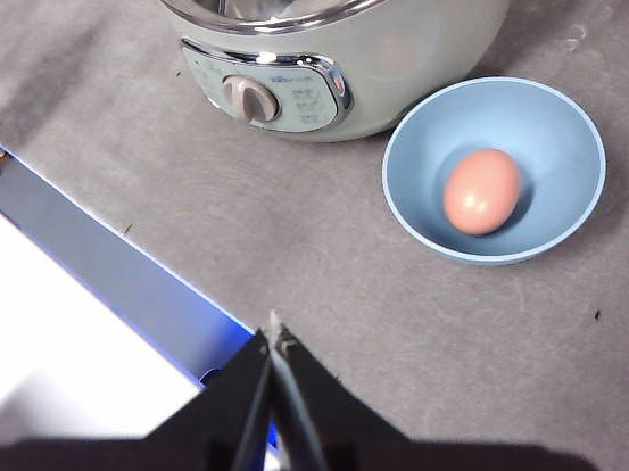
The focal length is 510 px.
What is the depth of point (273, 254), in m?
0.386
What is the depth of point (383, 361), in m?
0.333
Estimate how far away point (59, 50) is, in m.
0.552
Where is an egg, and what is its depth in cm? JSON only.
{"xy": [481, 191], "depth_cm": 31.5}
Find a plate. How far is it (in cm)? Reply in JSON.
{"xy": [561, 153], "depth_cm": 32.0}
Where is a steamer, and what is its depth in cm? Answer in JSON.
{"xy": [402, 49], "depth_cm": 30.4}
